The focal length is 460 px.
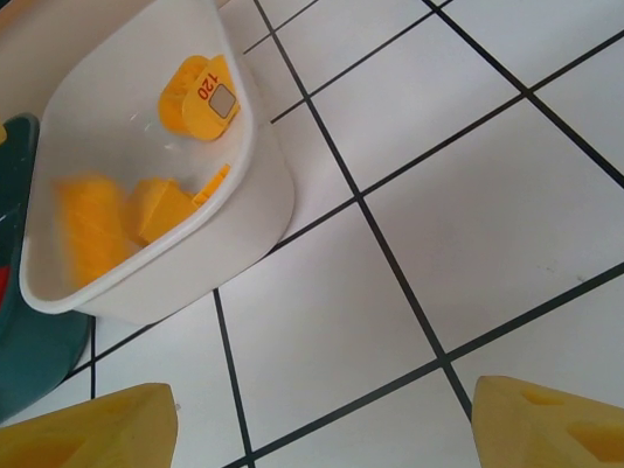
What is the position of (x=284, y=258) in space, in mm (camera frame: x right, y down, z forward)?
(-15, 14, 257)

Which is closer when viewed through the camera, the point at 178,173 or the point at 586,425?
the point at 586,425

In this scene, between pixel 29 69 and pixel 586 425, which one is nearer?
pixel 586 425

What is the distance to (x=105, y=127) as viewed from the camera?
1.283 ft

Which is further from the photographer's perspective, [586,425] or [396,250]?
[396,250]

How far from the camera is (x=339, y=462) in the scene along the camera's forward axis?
0.191 m

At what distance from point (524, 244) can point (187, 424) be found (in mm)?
185

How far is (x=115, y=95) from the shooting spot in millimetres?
387

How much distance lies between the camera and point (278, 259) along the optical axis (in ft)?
0.849

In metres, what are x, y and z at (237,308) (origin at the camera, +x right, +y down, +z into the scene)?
(-0.041, 0.042, 0.256)

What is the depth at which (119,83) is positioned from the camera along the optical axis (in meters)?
0.384

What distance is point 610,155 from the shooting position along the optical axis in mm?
197

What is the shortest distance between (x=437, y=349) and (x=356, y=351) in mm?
37

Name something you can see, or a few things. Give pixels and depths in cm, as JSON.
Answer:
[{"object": "labelled brick", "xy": [198, 97], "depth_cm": 30.8}]

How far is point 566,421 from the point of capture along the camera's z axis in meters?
0.070

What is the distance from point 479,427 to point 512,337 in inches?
4.07

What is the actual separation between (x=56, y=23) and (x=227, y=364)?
1.191 ft

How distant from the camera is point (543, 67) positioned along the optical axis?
23.5 centimetres
